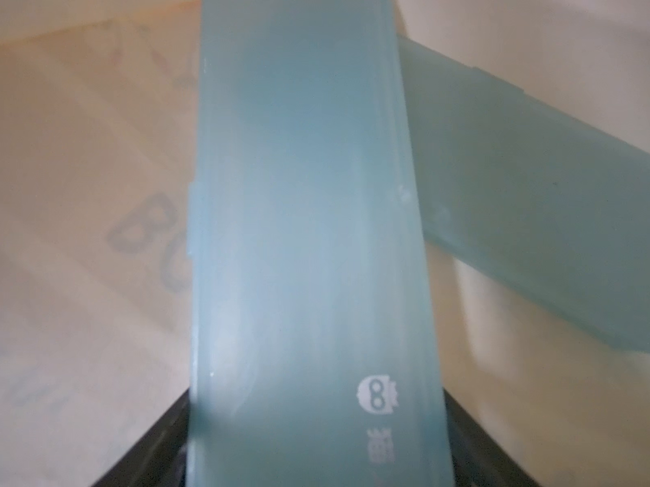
Q: What's the depth of the pencil case at pixel <303, 210> in this frame? Roughly is fine. Reply in plain English.
A: The distance between the lens and the pencil case at pixel <303, 210> is 9 cm.
Q: distance from camera to the surface at <344, 102>? Roughly is fine. Reply in plain English.
A: By my estimate, the surface at <344, 102> is 10 cm from the camera.
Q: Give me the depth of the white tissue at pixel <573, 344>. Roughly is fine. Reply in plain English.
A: I can't spot any white tissue.
